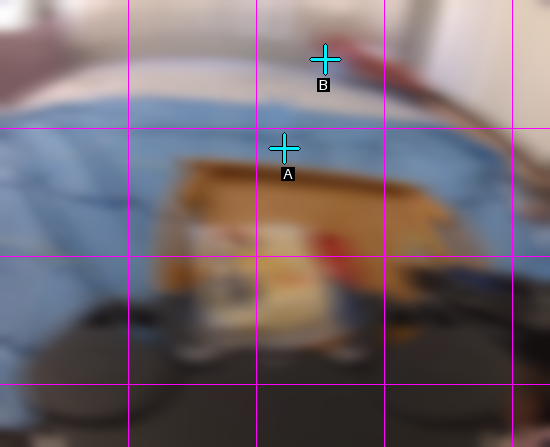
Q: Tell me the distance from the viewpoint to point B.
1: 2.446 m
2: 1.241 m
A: 2: 1.241 m
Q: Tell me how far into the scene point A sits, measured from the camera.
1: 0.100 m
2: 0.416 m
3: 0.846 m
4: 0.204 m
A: 2: 0.416 m
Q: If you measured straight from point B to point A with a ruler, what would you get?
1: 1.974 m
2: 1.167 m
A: 2: 1.167 m
